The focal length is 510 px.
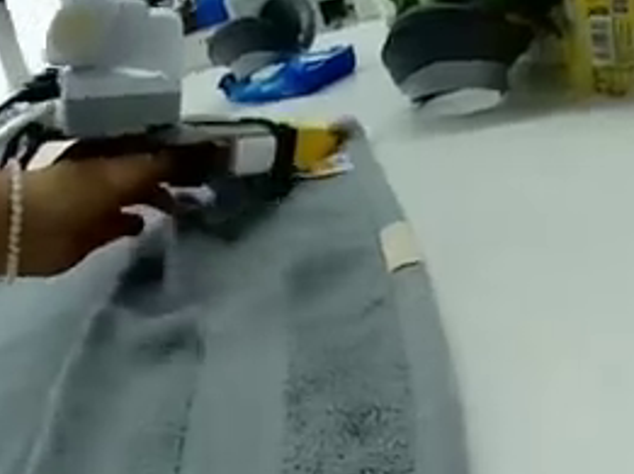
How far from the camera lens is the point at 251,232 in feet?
0.963

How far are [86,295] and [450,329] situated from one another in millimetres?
230

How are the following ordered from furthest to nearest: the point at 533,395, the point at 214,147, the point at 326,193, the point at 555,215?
the point at 326,193
the point at 214,147
the point at 555,215
the point at 533,395

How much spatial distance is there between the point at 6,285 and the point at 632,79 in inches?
20.66

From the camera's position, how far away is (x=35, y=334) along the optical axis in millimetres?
286

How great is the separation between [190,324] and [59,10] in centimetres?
17.0

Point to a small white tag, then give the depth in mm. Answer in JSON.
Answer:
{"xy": [397, 244], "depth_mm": 236}

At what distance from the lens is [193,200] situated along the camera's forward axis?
0.345 m

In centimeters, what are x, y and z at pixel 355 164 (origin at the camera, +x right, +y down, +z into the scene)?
(2.4, -4.8, 33.2)

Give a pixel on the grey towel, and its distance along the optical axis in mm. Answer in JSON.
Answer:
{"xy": [105, 421], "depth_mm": 196}

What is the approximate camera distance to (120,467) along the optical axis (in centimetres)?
17.2

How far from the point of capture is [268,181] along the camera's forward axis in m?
0.319

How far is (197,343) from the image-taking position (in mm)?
220

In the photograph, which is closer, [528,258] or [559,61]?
[528,258]

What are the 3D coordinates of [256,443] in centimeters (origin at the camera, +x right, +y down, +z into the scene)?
(-2.2, 6.8, 16.2)

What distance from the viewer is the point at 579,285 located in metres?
0.179

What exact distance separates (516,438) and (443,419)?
23 millimetres

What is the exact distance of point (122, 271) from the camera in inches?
12.17

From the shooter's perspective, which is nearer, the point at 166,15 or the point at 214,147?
the point at 166,15
